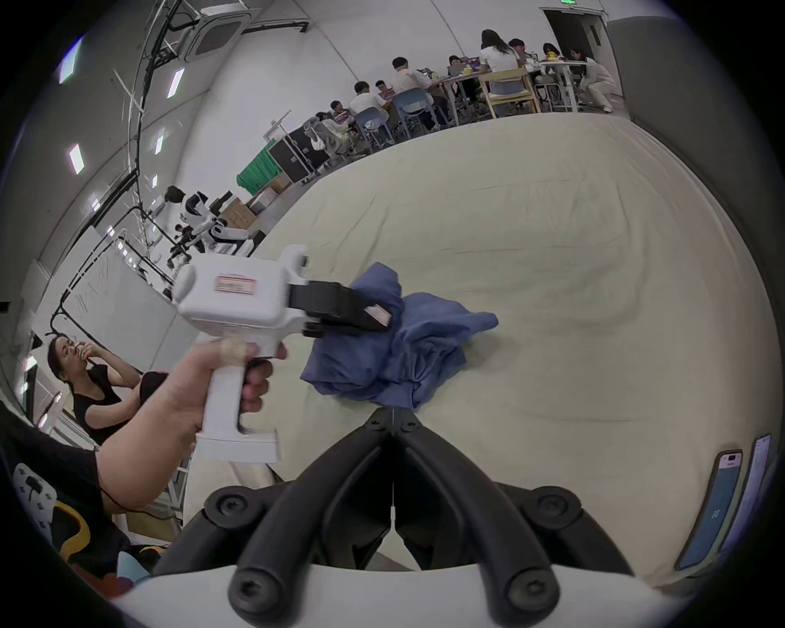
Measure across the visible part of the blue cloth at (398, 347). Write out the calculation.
Physical size ≈ 16.0 cm
Edge pixels: (375, 401), (423, 293)
Size in pixels = √((423 − 375)² + (401 − 293)²) = 118 px
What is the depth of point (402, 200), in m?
0.601
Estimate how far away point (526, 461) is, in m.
0.179
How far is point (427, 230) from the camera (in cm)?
46.7
